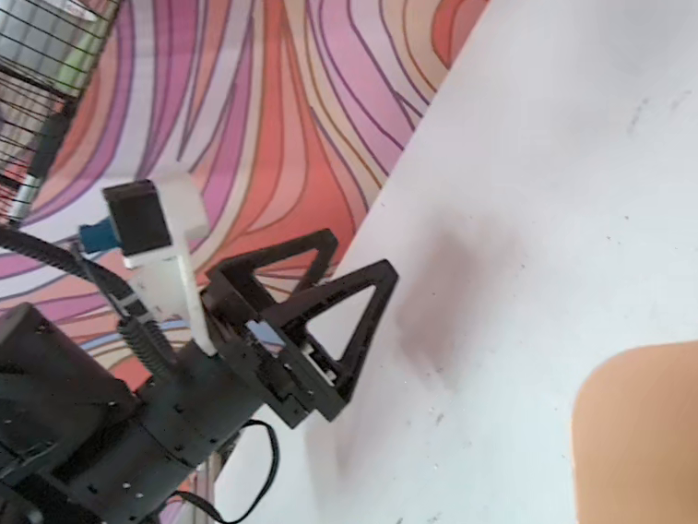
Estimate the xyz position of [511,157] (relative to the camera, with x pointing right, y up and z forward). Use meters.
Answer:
(0.120, 0.071, 0.447)

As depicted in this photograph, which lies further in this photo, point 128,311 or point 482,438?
point 128,311

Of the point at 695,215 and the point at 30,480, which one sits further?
the point at 30,480

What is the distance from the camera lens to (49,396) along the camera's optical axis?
1.156 feet

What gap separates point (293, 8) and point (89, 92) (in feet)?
0.650

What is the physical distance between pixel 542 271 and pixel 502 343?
46mm

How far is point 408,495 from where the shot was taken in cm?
37.3

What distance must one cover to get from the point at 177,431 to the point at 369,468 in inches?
5.17

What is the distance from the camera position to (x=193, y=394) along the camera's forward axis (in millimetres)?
365

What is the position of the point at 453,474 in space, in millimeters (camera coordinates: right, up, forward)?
(60, -114, 341)

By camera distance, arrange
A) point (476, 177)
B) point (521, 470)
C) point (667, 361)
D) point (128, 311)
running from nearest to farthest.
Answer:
1. point (667, 361)
2. point (521, 470)
3. point (128, 311)
4. point (476, 177)

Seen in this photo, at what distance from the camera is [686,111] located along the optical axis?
301 millimetres

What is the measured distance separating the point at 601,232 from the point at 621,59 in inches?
4.87

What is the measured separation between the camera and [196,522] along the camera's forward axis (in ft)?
2.236

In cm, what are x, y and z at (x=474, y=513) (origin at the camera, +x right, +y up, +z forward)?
(6.6, -12.4, 31.0)

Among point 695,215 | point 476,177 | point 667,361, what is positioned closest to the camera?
point 667,361

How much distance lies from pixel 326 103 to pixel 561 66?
291mm

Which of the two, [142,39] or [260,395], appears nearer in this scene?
[260,395]

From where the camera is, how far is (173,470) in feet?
1.227

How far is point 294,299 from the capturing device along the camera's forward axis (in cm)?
35.2

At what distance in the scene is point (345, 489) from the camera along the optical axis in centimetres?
44.4

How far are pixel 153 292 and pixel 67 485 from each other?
4.35 inches

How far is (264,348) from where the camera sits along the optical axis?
0.353m
